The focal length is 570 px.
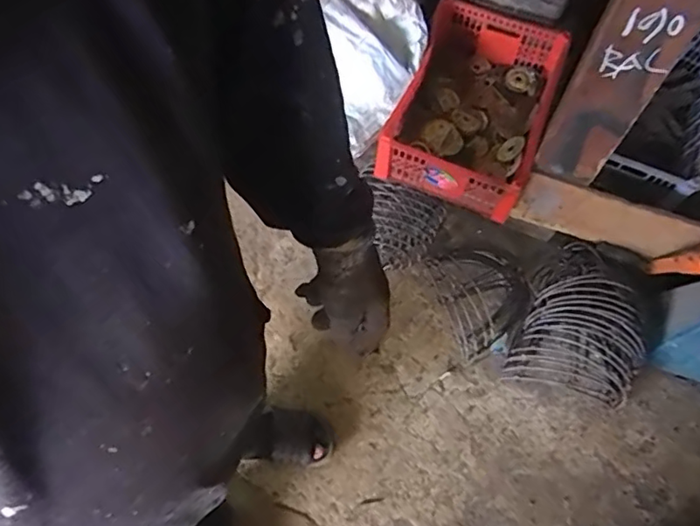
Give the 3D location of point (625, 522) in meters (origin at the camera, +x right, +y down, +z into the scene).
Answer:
(0.570, 0.536, 1.150)

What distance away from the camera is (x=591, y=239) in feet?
4.139

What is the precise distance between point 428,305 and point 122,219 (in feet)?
3.675

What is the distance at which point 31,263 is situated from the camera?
21.9 cm

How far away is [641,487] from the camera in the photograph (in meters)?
1.173

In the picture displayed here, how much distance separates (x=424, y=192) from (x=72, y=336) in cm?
108.9

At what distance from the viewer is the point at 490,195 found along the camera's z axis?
119.4 cm

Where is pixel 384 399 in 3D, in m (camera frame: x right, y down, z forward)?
(0.079, 0.299, 1.246)

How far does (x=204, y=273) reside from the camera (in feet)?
0.944

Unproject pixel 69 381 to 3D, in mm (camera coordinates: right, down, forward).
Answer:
(-119, 50, 249)

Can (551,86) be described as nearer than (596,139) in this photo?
No

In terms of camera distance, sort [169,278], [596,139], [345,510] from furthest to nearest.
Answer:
[345,510] > [596,139] > [169,278]

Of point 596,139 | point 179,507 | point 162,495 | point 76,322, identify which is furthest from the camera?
point 596,139

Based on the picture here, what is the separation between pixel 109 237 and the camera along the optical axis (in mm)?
237

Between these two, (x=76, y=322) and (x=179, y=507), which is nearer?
(x=76, y=322)

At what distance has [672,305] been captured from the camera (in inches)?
45.60

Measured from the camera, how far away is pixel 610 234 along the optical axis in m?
1.213

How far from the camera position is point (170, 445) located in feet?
0.989

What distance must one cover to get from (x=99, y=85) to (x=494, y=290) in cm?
118.6

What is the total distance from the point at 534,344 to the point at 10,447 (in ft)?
3.642

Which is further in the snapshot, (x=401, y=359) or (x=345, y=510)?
(x=401, y=359)

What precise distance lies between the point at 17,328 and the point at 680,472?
1.342m

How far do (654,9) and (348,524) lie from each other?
3.443 feet
